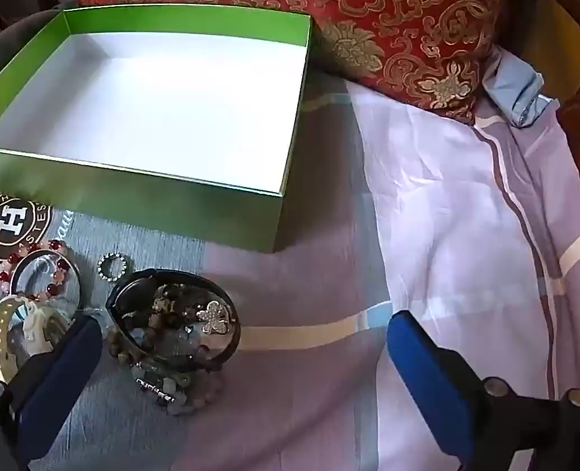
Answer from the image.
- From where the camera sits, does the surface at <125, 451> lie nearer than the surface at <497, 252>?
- Yes.
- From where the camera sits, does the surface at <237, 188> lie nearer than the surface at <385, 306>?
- Yes.
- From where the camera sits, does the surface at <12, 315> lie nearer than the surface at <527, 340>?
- Yes.
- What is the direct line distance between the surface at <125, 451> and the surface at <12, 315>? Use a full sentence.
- The surface at <125, 451> and the surface at <12, 315> are 121 mm apart.
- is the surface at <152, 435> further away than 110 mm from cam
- Yes.
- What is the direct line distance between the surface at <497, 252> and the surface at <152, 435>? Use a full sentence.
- A straight line from the surface at <497, 252> to the surface at <152, 435> would be 278 mm long.
